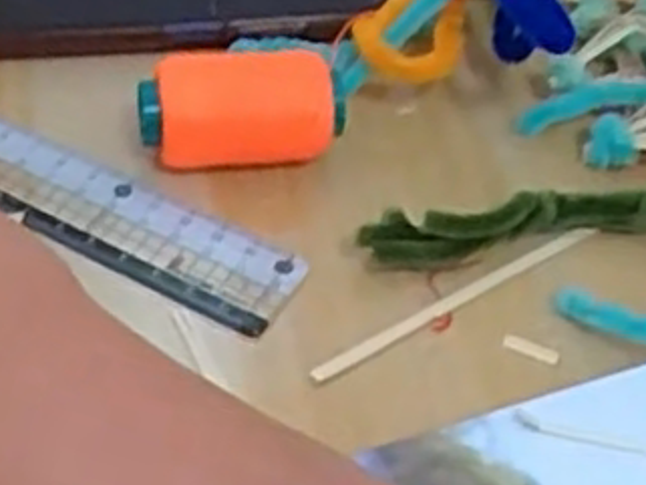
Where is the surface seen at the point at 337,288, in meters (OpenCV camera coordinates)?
(0.004, 0.012, 0.319)

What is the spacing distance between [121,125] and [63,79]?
0.028 m

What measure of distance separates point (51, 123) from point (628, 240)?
6.40 inches

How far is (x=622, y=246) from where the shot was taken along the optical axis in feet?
1.107

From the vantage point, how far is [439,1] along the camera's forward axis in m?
0.365

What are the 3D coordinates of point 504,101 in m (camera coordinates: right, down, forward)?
(0.055, -0.043, 0.379)

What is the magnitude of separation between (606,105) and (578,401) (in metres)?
0.105

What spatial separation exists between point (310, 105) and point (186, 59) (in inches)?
1.46

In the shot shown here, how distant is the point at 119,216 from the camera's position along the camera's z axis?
32.6 cm

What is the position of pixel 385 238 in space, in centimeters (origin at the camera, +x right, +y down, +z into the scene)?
(1.6, -0.1, 31.9)

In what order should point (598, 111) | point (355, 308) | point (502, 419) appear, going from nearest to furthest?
point (502, 419), point (355, 308), point (598, 111)

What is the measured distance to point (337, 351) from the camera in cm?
30.3

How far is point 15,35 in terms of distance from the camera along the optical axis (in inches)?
14.41

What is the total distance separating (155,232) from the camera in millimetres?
321

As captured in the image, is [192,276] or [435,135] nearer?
[192,276]

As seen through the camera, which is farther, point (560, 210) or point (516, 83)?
point (516, 83)

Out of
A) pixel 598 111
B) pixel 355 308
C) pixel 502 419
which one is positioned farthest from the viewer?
pixel 598 111

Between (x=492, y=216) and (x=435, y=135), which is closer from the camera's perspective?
(x=492, y=216)

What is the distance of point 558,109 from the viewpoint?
14.34 inches

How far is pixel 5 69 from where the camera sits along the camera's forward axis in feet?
1.176

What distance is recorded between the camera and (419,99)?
36.9 cm

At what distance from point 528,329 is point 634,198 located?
2.00 inches
